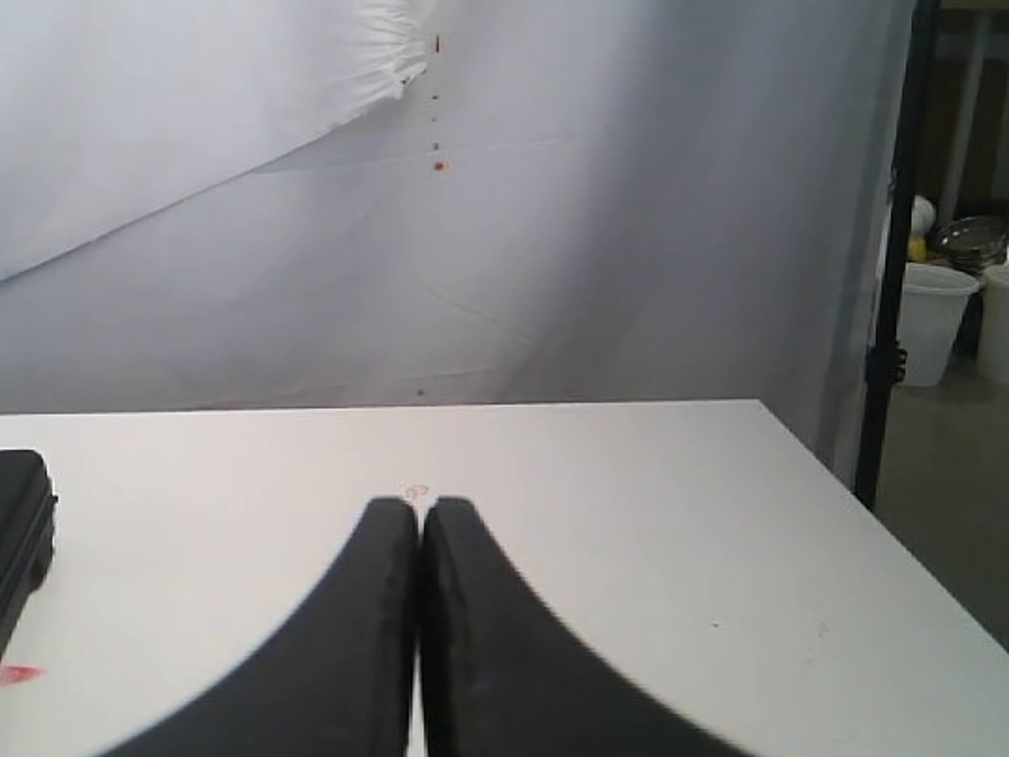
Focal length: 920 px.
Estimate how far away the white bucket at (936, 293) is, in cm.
274.4
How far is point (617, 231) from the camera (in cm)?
102.8
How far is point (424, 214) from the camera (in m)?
1.008
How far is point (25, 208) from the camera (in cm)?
95.9
